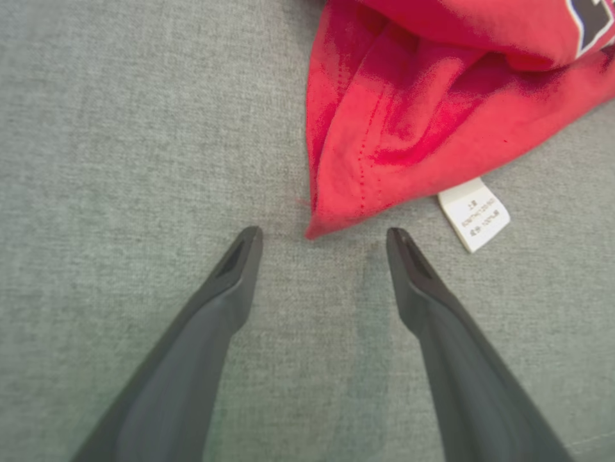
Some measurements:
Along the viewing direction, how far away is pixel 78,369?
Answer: 7.7 cm
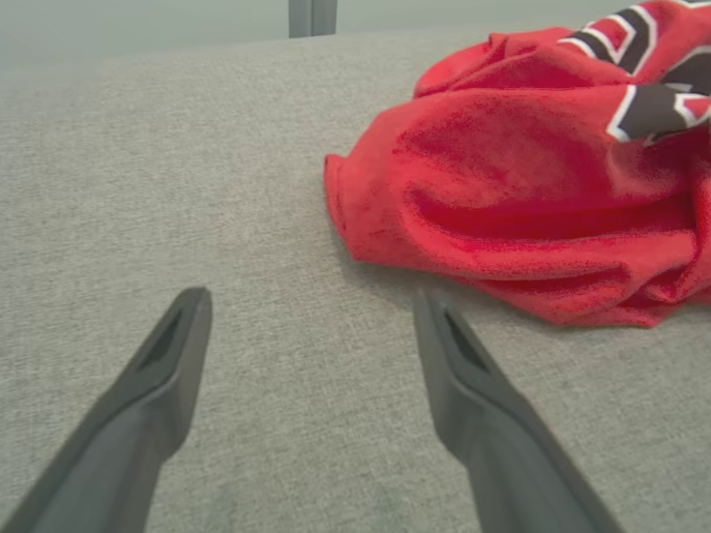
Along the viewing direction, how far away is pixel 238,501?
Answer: 14.0 cm
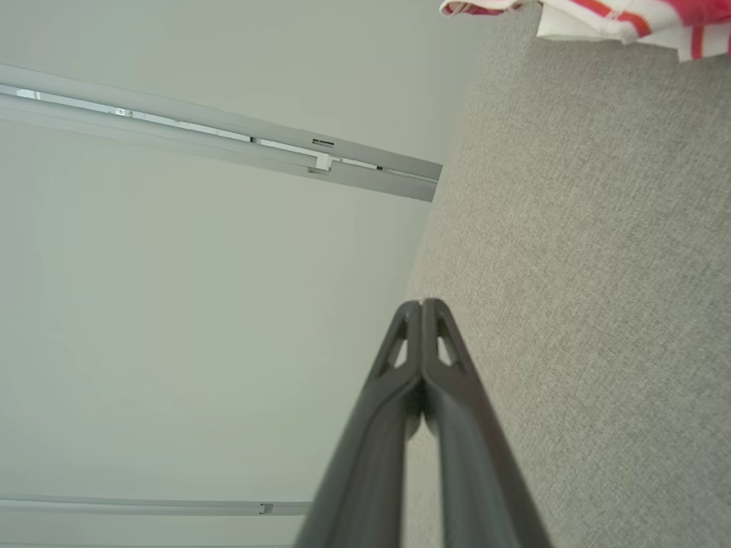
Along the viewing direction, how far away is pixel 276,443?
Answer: 99.3 cm
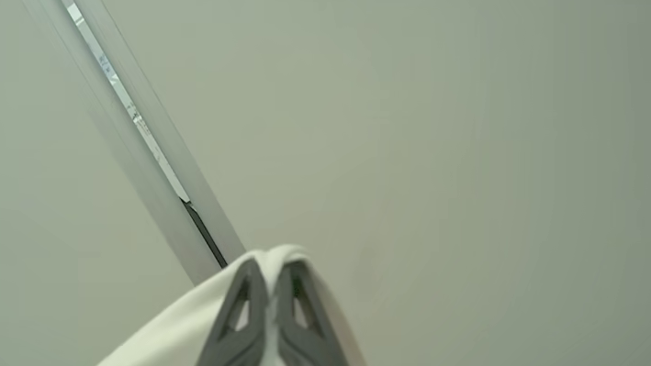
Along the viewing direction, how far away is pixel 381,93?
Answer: 41.8 cm
